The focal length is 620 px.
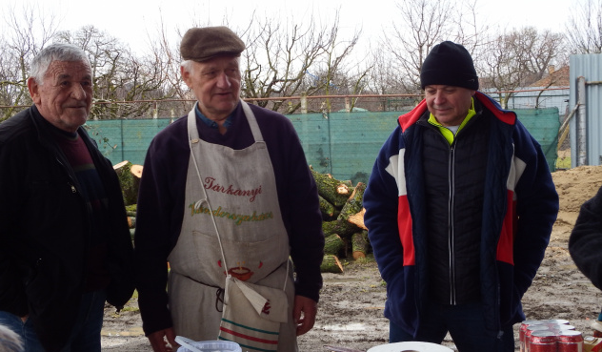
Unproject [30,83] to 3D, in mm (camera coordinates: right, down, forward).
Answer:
(-1079, -369, 2498)

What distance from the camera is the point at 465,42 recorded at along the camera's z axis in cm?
2121

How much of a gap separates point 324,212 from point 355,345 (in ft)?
12.6

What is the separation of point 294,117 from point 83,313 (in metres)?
9.71

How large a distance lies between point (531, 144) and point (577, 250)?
2.00ft

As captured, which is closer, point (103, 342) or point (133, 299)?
point (103, 342)

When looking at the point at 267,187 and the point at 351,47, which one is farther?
the point at 351,47

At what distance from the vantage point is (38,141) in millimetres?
2341

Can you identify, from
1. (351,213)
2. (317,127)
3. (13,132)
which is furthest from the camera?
(317,127)

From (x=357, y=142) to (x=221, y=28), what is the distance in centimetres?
951

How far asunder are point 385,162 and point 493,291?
2.37 ft

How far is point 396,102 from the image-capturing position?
17.7 meters

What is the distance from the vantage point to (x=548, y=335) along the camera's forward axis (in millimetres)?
1765

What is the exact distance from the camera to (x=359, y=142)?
11888 mm

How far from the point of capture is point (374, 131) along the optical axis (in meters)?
11.8

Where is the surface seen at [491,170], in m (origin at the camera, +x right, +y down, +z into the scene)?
(0.77, -0.02, 2.53)

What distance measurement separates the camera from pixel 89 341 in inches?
100

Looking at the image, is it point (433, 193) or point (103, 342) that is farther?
point (103, 342)

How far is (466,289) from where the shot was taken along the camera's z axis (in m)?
2.58

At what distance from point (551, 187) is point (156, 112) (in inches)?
453

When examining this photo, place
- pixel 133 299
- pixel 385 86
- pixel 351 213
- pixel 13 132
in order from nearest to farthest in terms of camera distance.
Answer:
pixel 13 132
pixel 133 299
pixel 351 213
pixel 385 86

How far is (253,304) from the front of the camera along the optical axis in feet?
7.90

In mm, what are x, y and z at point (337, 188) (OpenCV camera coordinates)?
(546, 184, 9295)
